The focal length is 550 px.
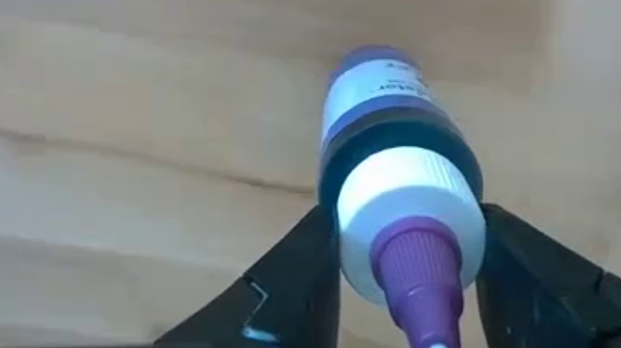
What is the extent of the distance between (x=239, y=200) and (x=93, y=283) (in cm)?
7.7

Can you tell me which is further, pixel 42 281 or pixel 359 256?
pixel 42 281

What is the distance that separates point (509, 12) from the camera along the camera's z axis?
18.1 cm

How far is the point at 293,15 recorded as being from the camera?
0.630 ft

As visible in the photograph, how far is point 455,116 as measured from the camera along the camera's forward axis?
197 mm

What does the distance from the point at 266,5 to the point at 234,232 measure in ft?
0.298

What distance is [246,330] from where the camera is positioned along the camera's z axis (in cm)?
6.3

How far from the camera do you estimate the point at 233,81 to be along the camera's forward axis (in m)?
0.204

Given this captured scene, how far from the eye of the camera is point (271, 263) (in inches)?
3.20

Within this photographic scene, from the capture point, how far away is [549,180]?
0.201 metres

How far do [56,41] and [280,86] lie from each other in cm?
8.3

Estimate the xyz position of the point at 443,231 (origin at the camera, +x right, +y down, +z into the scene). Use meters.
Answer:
(0.022, 0.009, 0.088)

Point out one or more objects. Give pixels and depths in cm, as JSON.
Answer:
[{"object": "purple-tipped bottle", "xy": [399, 194], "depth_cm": 9.1}]

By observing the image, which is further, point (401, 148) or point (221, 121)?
point (221, 121)

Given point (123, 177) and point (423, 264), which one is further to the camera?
point (123, 177)

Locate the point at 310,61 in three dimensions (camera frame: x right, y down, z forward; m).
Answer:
(0.000, -0.041, 0.197)

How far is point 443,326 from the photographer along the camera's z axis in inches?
2.91
